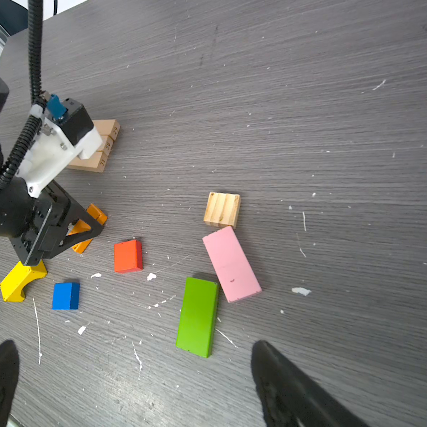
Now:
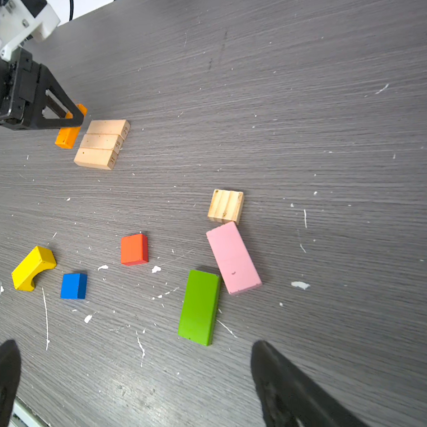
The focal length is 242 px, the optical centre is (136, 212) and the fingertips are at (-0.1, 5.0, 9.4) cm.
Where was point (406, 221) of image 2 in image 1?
[407, 222]
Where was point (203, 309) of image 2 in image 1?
[202, 318]
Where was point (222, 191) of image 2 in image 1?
[218, 193]
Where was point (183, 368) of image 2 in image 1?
[182, 381]
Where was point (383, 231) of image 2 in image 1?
[384, 233]
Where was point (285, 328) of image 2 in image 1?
[287, 337]
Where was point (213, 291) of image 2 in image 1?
[211, 299]
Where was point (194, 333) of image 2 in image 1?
[193, 344]
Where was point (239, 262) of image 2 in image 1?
[237, 268]
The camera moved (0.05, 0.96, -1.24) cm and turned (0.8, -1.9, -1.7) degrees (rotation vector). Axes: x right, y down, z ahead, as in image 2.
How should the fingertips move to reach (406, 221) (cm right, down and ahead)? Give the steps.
Same point in image 1: (407, 222)
Lens distortion: small
Corrected for the turn = (407, 222) rotated by (-0.8, 1.9, 1.7) degrees = (426, 234)
Shift in x = 426 − 406 = 20 px
Pixels from centre = 426 − 136 = 290 px
Depth = (focal length × move right − pixels from centre × move ahead) / shift = (242 × 0.05 − 290 × (-1.24)) / 20 = (12.1 − (-359.6)) / 20 = 371.7 / 20 = 18.6 cm
Right of the camera ≈ 20.9 cm
Down from the camera ≈ 0.6 cm
Offset = (right, down, depth) − fingertips = (20.9, 0.6, 18.6) − (-0.1, 5.0, 9.4) = (21.0, -4.4, 9.2) cm
Between the fingers? no
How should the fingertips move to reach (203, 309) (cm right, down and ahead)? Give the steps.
Same point in image 1: (202, 318)
Lens distortion: small
Corrected for the turn = (202, 318) rotated by (-0.8, 1.9, 1.7) degrees = (208, 325)
Shift in y = 325 − 309 = 16 px
Pixels from centre = 325 − 212 = 113 px
Depth = (focal length × move down − pixels from centre × move ahead) / shift = (242 × 0.96 − 113 × (-1.24)) / 16 = (232.32 − (-140.12)) / 16 = 372.44 / 16 = 23.3 cm
Right of the camera ≈ 6.5 cm
Down from the camera ≈ 8.7 cm
Offset = (right, down, depth) − fingertips = (6.5, 8.7, 23.3) − (-0.1, 5.0, 9.4) = (6.6, 3.7, 13.9) cm
Between the fingers? no
